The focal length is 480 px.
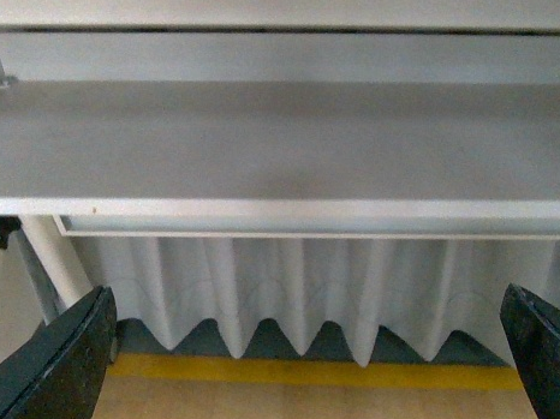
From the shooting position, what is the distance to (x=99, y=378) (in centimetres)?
9.1

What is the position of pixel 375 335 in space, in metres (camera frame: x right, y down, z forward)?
(0.164, 0.217, 0.843)

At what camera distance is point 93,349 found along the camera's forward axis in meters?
0.088

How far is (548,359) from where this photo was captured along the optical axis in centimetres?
8.8

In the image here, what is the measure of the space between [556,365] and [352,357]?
787 mm

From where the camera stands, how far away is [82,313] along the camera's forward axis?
0.086 metres

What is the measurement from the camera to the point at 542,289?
2.719 ft

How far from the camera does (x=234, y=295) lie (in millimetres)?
853

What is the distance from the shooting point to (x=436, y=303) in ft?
2.823

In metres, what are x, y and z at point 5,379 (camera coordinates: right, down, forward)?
(-0.041, 0.025, 0.070)

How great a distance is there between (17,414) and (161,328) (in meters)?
0.798

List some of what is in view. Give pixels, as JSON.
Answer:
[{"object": "under-shelf", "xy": [295, 147]}]

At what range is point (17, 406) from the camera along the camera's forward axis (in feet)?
0.218

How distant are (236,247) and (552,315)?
0.795 m
